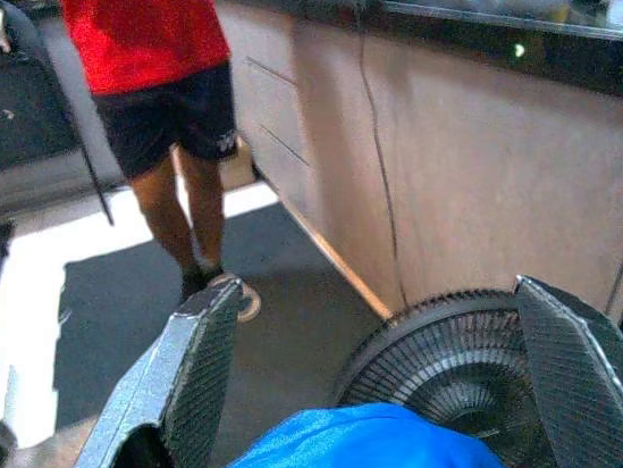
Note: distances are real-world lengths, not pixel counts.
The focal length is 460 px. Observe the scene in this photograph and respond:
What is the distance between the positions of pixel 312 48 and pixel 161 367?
1103mm

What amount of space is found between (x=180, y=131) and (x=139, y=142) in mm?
103

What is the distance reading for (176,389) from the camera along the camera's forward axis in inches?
2.93

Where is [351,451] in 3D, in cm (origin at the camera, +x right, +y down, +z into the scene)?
(2.7, 14.5, 30.8)

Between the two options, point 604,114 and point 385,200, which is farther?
point 385,200

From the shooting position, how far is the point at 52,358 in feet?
4.201

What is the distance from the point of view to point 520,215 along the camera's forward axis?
0.659 m

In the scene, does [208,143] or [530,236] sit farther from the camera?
[208,143]

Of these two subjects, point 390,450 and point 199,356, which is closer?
point 199,356

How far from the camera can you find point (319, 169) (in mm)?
1307

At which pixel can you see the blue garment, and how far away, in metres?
[361,462], 0.298 metres

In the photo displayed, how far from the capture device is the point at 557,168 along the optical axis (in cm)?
56.9

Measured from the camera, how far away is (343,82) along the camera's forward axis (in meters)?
1.003

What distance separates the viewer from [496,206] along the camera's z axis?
700 millimetres

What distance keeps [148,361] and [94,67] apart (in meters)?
1.057

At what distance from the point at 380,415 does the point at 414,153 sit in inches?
23.19

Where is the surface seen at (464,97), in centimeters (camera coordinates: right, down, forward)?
(22.7, -20.1, 68.3)

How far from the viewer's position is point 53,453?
104.8cm
